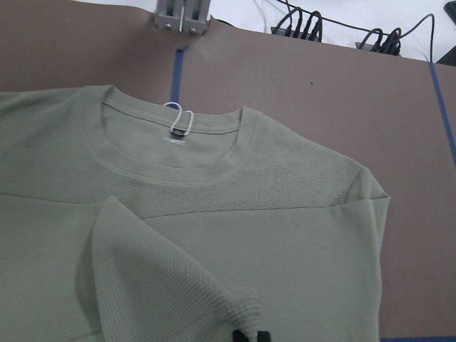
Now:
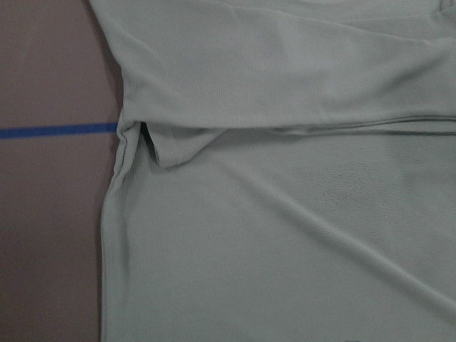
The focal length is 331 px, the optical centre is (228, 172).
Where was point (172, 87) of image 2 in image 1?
out of view
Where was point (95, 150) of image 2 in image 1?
out of view
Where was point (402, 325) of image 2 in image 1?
out of view
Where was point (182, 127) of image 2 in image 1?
out of view
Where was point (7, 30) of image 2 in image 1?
out of view
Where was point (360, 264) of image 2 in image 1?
out of view
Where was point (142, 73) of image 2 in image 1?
out of view
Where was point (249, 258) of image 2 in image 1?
out of view
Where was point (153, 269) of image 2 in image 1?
out of view
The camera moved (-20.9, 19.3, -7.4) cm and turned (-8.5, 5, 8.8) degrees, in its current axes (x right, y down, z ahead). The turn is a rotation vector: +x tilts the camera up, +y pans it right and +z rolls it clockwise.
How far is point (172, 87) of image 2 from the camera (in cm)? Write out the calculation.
In image 1: out of view, so can't triangulate
Depth: about 33.5 cm
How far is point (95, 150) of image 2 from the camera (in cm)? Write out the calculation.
In image 1: out of view, so can't triangulate
Depth: about 30.1 cm
